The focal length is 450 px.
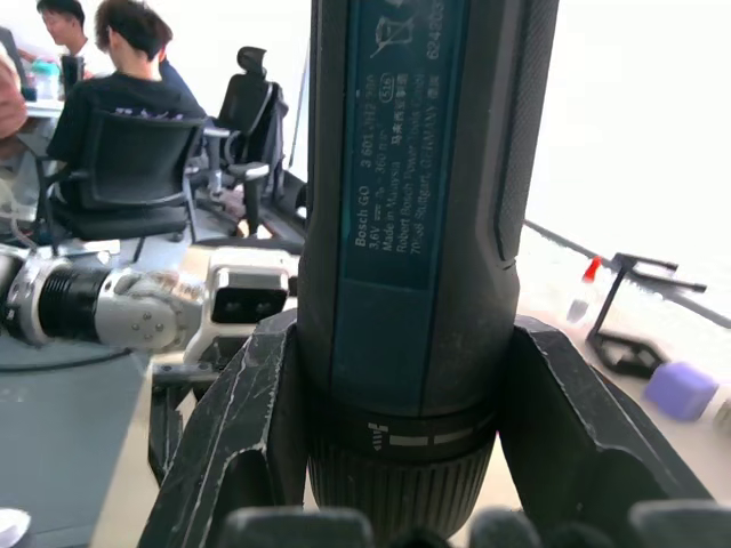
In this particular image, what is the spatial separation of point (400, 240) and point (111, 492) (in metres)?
0.328

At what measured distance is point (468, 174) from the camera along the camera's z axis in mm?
60

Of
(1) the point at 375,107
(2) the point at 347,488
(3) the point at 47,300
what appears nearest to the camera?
(1) the point at 375,107

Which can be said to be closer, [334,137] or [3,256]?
[334,137]

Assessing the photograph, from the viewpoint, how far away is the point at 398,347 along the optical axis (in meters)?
0.068

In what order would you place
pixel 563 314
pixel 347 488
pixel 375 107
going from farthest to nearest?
pixel 563 314 → pixel 347 488 → pixel 375 107

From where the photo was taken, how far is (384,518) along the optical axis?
0.081 meters

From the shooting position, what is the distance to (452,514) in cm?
8.5

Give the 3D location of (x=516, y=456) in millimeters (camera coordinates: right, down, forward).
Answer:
(26, 31, 77)

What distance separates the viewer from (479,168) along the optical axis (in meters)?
0.060

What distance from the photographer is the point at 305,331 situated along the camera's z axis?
7.6 cm

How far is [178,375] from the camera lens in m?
0.245

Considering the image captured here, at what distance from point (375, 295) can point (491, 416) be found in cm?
3.3

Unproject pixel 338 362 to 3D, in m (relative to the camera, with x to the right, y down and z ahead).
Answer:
(-0.005, 0.014, 0.073)

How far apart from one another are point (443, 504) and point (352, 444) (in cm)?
2.1

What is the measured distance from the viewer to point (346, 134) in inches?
2.46

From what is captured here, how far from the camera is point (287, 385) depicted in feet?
0.229

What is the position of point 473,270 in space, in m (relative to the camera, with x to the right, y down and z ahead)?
(0.015, -0.001, 0.064)

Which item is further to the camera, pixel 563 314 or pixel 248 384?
pixel 563 314

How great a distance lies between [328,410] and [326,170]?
0.041 metres

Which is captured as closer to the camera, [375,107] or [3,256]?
[375,107]

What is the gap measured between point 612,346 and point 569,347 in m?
0.682
